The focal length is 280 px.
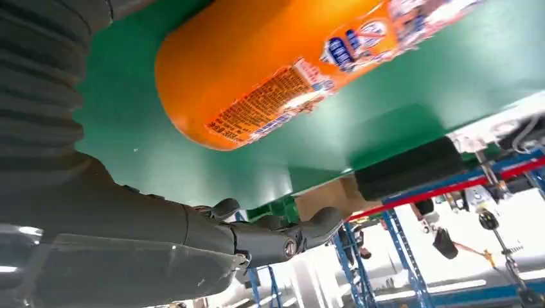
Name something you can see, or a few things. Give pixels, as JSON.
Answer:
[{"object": "bottle", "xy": [276, 71]}]

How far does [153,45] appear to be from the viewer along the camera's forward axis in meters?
0.185
